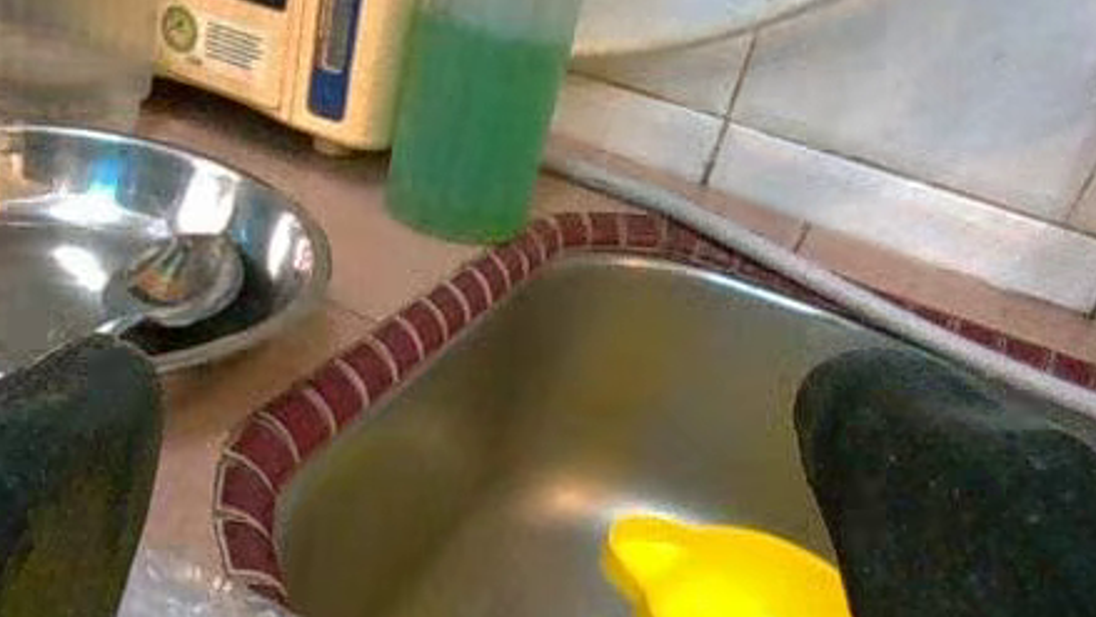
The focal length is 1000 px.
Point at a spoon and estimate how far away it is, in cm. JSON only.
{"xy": [183, 281], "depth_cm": 29.6}
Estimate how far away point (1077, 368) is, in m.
0.405
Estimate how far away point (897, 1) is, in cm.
45.1
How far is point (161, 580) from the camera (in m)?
0.184
